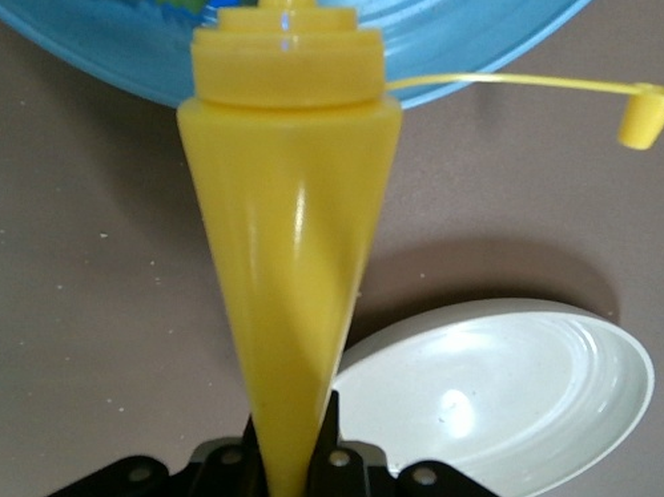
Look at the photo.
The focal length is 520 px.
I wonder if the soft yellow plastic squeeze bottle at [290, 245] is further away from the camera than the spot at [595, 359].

no

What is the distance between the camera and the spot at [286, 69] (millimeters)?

83 millimeters

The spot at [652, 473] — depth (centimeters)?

40.6 centimeters

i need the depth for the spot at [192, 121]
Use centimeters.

9.0 centimeters

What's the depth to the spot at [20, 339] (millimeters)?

225 millimeters

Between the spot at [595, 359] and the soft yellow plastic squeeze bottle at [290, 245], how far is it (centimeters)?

24.1 centimeters

